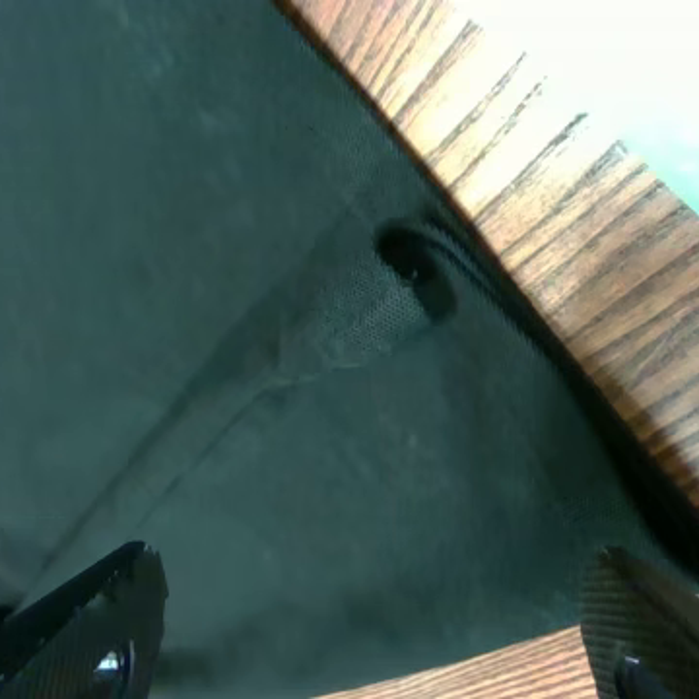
Query: how far forward along the approach axis is the black fabric near (193, 348) relative to the finger tips
Answer in a sentence.
Result: Along the gripper's pointing direction, the black fabric near (193, 348) lies ahead of the fingertips by 4.7 in.
Query: Left or right: where is the black fabric near (193, 348) relative to the jaws? Answer in a sentence.
Result: To bring the tool in line with the black fabric near (193, 348), nudge it left.
